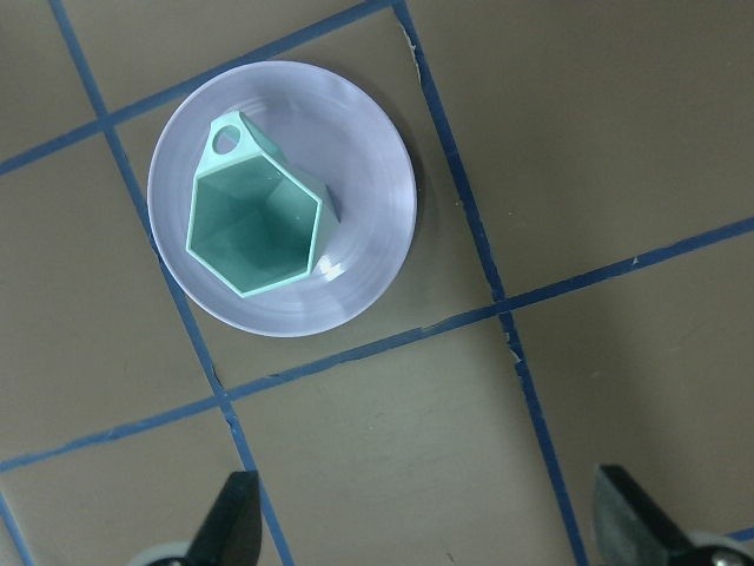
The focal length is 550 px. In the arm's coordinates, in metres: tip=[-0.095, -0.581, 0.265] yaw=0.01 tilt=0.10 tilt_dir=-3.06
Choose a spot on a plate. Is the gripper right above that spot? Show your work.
Plate: at (331, 130)
Going straight down, the gripper lands at: (431, 315)
Error right in the picture ≈ -0.074 m
Error up in the picture ≈ 0.145 m
Picture right, in the arm's axes = (cos(yaw), sin(yaw)) = (cos(0.01), sin(0.01)) = (1.000, 0.010)
Picture up, in the arm's axes = (-sin(yaw), cos(yaw)) = (-0.010, 1.000)
Move = error right · picture right + error up · picture up = -0.074 · (1.000, 0.010) + 0.145 · (-0.010, 1.000) = (-0.075, 0.144) m
Goal = tip + move = (-0.095, -0.581) + (-0.075, 0.144) = (-0.170, -0.437) m
Distance to move = √((-0.075)² + 0.144²) = 0.162 m
Lined up (within 0.02 m)? 0.162 ≥ 0.02, so no
